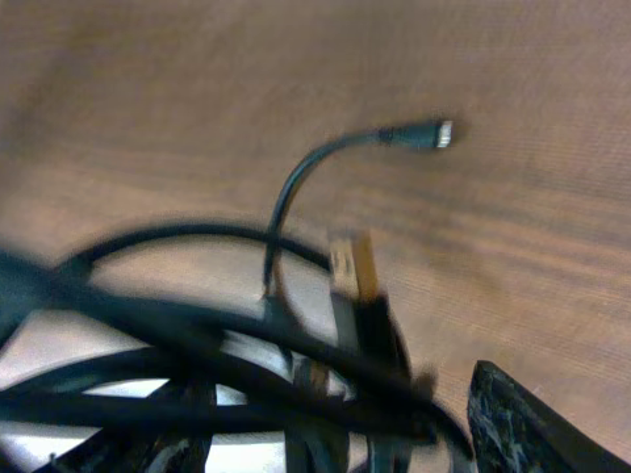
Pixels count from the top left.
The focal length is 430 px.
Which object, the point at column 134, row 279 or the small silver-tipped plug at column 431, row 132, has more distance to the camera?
When the point at column 134, row 279 and the small silver-tipped plug at column 431, row 132 are compared by camera distance, the farther is the point at column 134, row 279.

